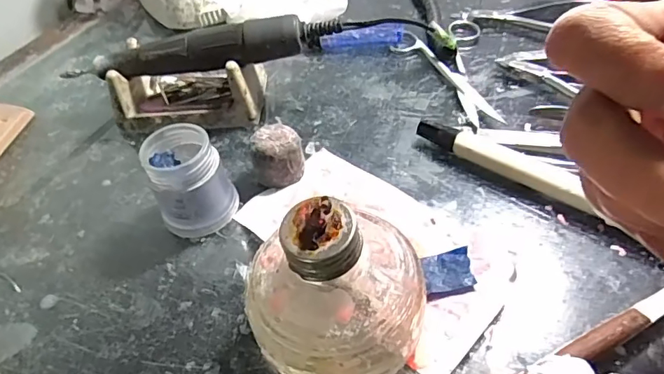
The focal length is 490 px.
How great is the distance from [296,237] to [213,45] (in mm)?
190

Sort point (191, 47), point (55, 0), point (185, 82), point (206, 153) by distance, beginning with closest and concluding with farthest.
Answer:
point (206, 153) → point (191, 47) → point (185, 82) → point (55, 0)

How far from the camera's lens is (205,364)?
0.747ft

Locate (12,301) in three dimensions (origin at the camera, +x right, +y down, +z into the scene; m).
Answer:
(-0.170, 0.061, 0.261)

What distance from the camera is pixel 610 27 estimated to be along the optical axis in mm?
123

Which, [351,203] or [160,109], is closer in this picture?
[351,203]

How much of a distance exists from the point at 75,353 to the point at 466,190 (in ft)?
0.72

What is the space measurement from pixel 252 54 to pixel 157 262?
0.475ft

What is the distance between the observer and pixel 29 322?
25.2 centimetres

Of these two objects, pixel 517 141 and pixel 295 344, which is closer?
pixel 295 344

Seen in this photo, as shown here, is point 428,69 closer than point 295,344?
No

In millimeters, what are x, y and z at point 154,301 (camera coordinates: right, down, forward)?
(-92, 59, 254)

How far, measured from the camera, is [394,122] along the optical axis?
331 mm

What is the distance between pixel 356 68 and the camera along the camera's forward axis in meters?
0.38

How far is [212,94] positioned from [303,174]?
0.10m

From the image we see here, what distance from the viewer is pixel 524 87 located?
1.114 ft

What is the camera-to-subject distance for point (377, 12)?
437 millimetres

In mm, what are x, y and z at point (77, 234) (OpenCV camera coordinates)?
(-150, 28, 290)

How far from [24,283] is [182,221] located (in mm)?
92

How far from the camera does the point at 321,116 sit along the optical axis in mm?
342

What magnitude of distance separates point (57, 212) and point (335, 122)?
18.5 centimetres

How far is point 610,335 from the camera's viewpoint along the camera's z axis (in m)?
0.21

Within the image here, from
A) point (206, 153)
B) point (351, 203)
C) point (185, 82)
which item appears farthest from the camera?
point (185, 82)
